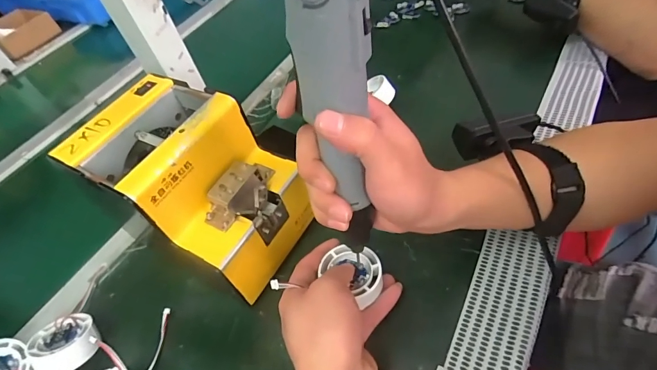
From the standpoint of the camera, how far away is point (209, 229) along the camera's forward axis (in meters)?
0.33

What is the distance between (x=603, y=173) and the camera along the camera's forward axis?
1.002 ft

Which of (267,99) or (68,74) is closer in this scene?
(267,99)

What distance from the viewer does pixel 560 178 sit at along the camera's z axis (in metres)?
0.29

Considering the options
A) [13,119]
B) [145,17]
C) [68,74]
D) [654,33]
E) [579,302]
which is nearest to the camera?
[145,17]

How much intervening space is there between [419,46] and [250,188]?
0.37 m

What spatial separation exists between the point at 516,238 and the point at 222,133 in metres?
0.27

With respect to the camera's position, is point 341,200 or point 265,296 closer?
point 341,200

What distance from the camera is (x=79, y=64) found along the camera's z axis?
1554 mm

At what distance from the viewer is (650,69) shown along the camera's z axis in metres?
0.46

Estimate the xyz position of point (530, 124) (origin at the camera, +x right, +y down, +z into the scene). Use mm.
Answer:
(177, -53, 333)

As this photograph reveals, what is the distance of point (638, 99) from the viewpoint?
0.59 metres

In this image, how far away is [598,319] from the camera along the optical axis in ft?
1.55

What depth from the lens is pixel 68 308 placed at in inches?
16.25

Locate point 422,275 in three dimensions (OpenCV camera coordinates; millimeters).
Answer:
(87, 84, 353)

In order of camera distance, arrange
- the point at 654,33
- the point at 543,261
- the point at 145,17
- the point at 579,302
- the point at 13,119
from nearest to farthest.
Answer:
1. the point at 543,261
2. the point at 145,17
3. the point at 654,33
4. the point at 579,302
5. the point at 13,119

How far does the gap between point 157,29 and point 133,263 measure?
0.25 metres

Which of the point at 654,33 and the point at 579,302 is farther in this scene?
the point at 579,302

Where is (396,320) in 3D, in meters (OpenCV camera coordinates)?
(0.059, 0.117, 0.329)

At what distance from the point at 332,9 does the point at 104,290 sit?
384 millimetres

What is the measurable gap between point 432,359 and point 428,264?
84 millimetres

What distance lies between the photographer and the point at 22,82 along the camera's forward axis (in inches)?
34.45

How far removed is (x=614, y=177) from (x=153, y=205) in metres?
0.37
